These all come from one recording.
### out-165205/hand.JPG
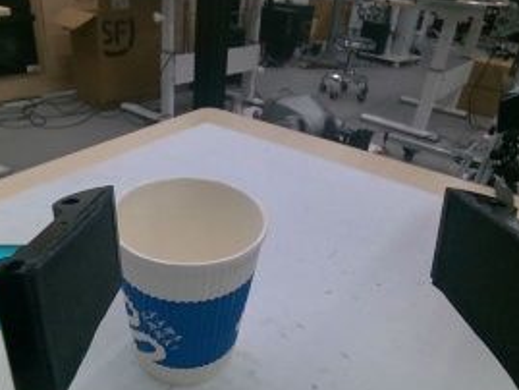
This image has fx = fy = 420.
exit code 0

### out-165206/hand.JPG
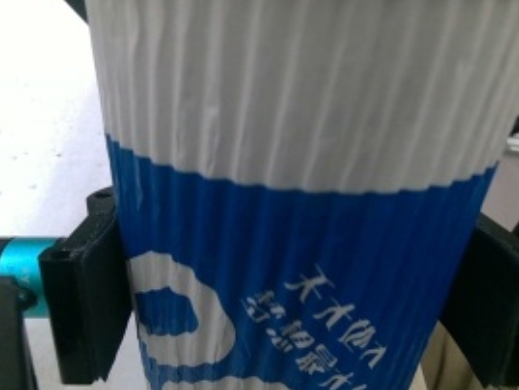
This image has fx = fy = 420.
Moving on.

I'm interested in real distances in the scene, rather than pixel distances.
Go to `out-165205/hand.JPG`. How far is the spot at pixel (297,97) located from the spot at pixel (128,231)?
The segment joining the spot at pixel (297,97) and the spot at pixel (128,231) has a length of 1.91 m.
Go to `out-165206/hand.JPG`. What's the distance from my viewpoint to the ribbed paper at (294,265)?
The distance between the lens and the ribbed paper at (294,265) is 0.06 m.
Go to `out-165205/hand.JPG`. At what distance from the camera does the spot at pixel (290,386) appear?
The spot at pixel (290,386) has a depth from the camera of 0.23 m.
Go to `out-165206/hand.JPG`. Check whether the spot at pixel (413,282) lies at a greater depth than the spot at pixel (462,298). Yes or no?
No
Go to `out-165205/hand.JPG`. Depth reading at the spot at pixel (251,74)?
The spot at pixel (251,74) sits 2.84 m from the camera.
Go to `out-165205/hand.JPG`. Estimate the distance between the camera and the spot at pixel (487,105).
The camera is separated from the spot at pixel (487,105) by 3.09 m.
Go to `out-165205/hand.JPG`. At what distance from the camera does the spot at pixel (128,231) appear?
The camera sees the spot at pixel (128,231) at a depth of 0.21 m.
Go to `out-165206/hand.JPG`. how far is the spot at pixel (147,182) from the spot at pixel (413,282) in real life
Measured in 3D, the distance from the spot at pixel (413,282) to the spot at pixel (147,182) is 0.04 m.
